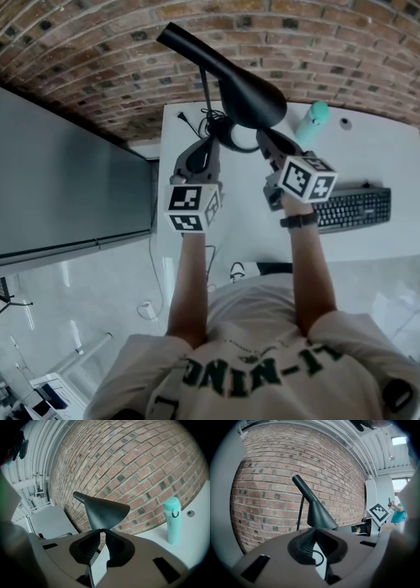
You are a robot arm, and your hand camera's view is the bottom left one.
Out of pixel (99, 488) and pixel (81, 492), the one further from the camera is pixel (81, 492).
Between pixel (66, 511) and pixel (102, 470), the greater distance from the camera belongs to pixel (66, 511).
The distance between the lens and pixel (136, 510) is 27.6 centimetres.
